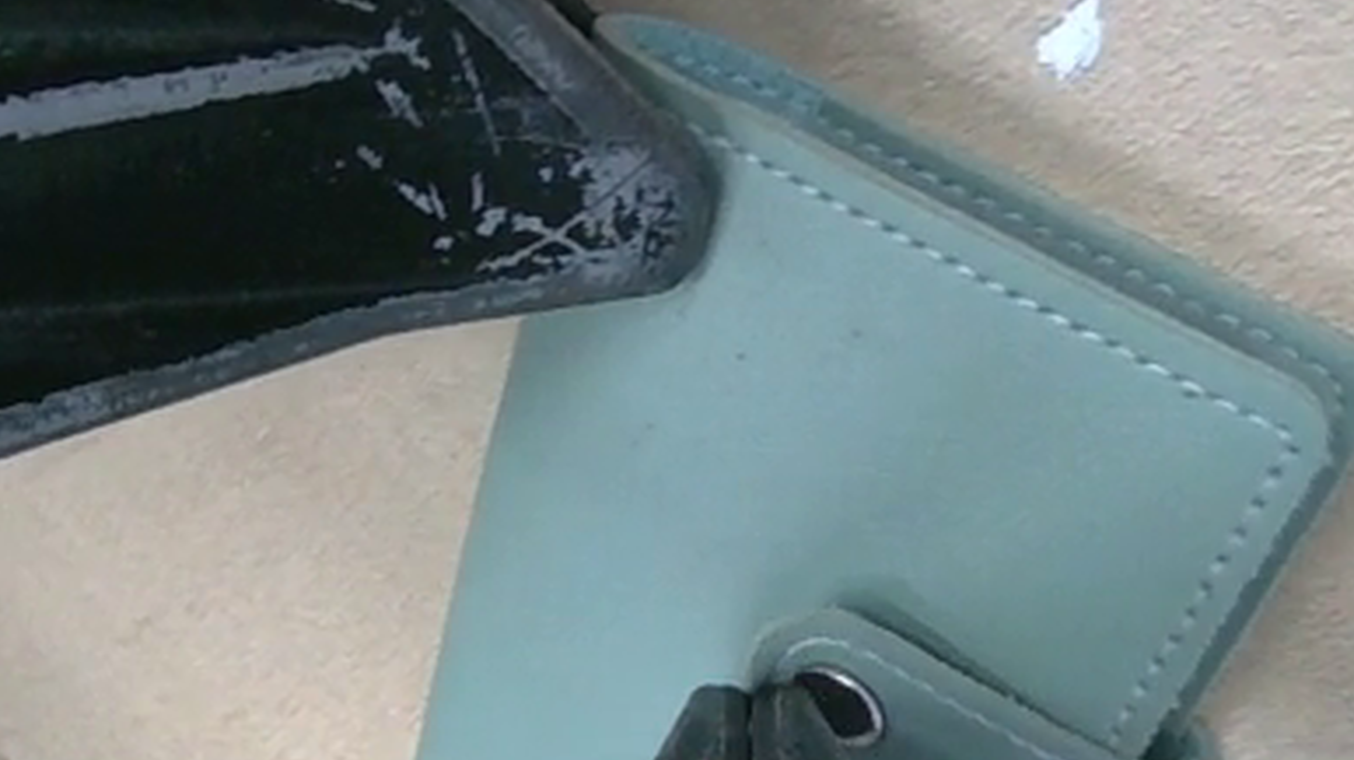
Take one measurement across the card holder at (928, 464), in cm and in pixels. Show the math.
Physical span ≈ 8.0 cm
Edges: (498, 426), (1216, 757)
Span in pixels = sqrt((1216 - 498)^2 + (757 - 426)^2) = 791 px
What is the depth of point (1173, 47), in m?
0.129
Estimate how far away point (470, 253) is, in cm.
12.3
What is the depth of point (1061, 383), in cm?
13.0
